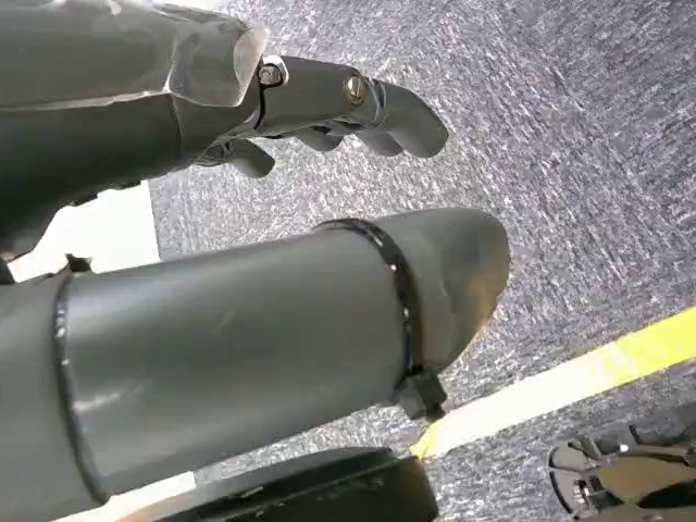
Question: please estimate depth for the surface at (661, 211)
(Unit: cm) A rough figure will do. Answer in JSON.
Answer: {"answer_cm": 53}

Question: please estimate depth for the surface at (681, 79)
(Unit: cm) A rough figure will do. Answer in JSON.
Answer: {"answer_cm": 53}

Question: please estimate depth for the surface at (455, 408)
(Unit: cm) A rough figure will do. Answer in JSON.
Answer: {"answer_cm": 66}

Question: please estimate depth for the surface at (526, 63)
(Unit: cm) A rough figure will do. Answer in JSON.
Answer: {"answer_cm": 66}

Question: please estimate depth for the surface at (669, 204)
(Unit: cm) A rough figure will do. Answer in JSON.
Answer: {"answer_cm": 52}

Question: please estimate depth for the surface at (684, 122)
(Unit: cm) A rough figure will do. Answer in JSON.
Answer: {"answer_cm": 53}

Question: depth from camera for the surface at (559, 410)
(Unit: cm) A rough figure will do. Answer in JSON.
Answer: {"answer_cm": 57}

